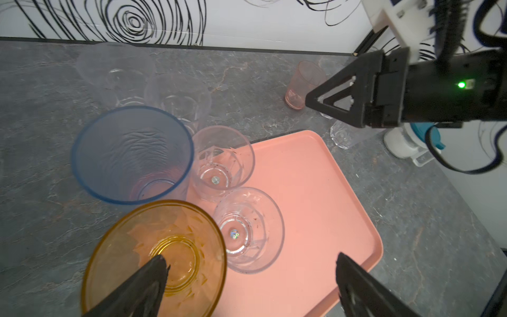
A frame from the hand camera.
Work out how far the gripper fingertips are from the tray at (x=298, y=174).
11.0 inches.

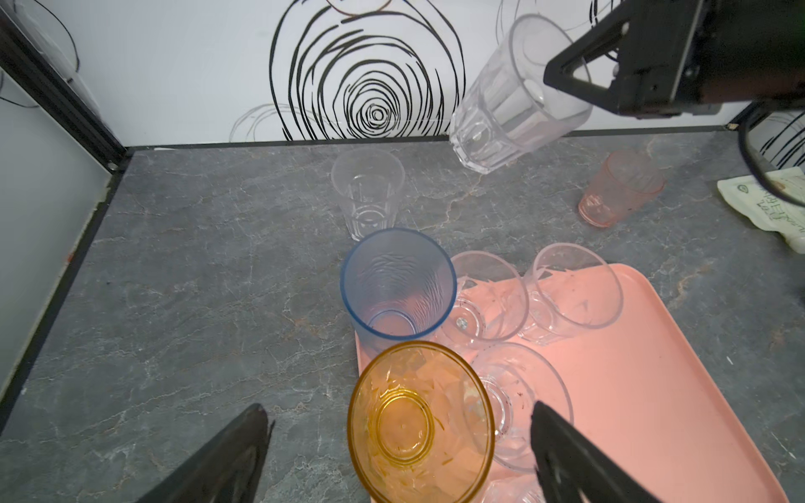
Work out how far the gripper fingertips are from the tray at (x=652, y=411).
14.0 inches.

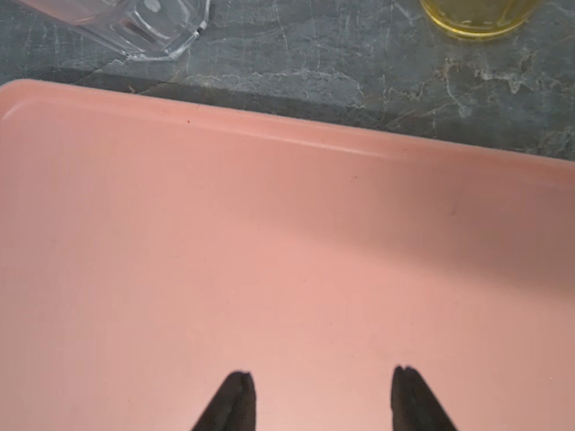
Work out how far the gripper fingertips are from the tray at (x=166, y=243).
5.3 inches.

